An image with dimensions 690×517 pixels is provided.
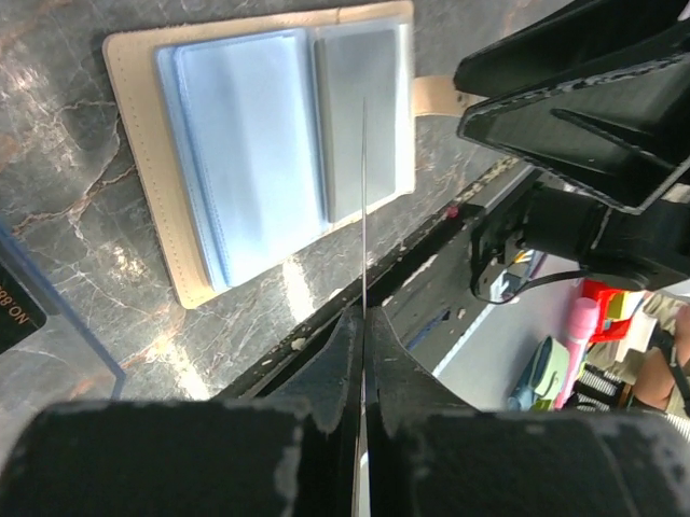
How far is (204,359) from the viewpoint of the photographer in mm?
215

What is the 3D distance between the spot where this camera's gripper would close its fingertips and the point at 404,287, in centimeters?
18.5

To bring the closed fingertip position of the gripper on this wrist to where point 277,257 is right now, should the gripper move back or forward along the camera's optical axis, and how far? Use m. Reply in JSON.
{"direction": "forward", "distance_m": 0.071}

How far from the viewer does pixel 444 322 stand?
38.7cm

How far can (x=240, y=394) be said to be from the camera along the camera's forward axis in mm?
245

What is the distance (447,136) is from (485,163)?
0.07m

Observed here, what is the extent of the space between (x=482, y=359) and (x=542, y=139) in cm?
35.9

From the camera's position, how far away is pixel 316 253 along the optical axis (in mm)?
252

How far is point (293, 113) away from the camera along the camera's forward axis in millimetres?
200

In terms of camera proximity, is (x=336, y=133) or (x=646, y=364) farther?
(x=646, y=364)

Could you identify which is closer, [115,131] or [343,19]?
[115,131]

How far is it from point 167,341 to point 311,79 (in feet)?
0.41

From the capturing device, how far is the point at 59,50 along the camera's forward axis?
0.14m

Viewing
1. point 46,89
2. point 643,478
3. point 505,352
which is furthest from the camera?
point 505,352

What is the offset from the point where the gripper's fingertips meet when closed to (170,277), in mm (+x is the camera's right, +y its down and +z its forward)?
(-75, -12, 40)

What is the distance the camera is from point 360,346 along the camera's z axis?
0.11m

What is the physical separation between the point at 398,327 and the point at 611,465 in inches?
12.39

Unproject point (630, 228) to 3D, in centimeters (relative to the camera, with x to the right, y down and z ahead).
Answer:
(23.0, -2.4, 36.2)

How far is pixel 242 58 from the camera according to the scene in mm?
176

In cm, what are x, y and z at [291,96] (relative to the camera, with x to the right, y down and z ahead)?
(-2.2, -6.8, 19.7)

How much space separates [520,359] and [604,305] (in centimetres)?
25.6

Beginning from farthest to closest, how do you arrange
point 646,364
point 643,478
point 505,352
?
point 646,364 → point 505,352 → point 643,478

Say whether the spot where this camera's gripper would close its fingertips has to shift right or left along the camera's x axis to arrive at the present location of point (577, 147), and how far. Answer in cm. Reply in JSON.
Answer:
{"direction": "right", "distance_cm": 8.6}

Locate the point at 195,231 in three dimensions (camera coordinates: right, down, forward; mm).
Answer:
(-59, -11, 188)

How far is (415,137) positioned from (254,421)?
274mm

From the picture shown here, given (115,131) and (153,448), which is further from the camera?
(115,131)

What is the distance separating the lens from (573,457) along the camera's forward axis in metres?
0.03
